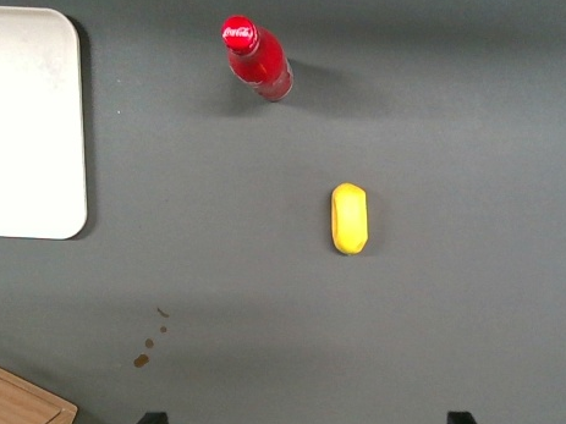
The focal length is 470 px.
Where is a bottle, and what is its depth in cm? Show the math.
Pixel: (257, 58)
Opposite edges: (237, 76), (275, 38)
Size in pixels = sqrt((275 - 237)^2 + (76 - 38)^2) = 54 px
Actual size ≈ 5.0 cm
Distance from the camera = focal length * actual size / size in pixels = 470 * 5.0 / 54 = 43.5 cm
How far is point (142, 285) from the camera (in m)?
0.594
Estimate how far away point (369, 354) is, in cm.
61.0
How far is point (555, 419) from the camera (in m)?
0.627
